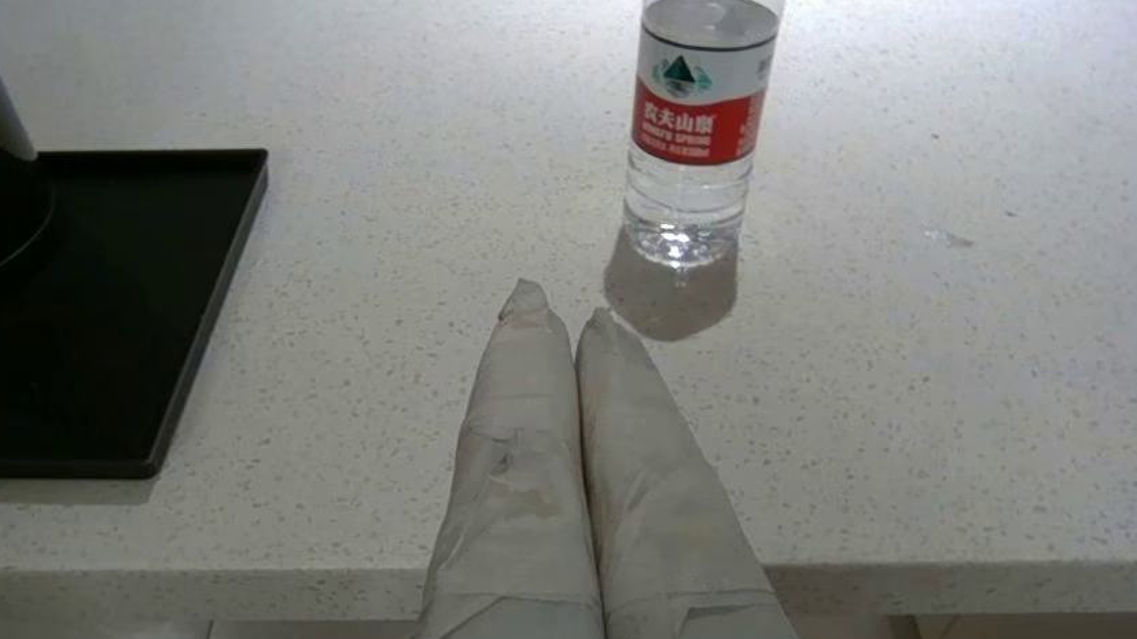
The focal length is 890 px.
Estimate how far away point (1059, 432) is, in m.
0.381
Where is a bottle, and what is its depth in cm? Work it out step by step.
Pixel: (707, 30)
Edge pixels: (637, 73), (763, 94)
Size in pixels = √((763 − 637)² + (94 − 73)²) = 128 px
Real size ≈ 5.7 cm
Distance from the camera = focal length × real size ÷ size in pixels = 890 × 5.7 ÷ 128 = 39.6 cm
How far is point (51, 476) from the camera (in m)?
0.363
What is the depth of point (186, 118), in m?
0.577
